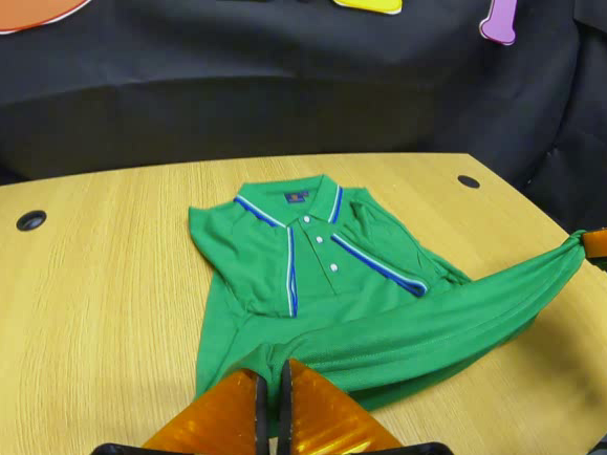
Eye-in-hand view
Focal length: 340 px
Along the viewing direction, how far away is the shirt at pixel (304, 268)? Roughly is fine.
372 millimetres
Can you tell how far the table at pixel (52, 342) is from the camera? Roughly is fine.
243 millimetres
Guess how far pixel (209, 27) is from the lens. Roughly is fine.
406 millimetres
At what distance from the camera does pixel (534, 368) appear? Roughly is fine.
274 millimetres
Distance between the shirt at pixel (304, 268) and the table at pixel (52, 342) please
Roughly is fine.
287 millimetres
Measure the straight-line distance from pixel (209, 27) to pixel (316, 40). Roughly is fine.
173 millimetres
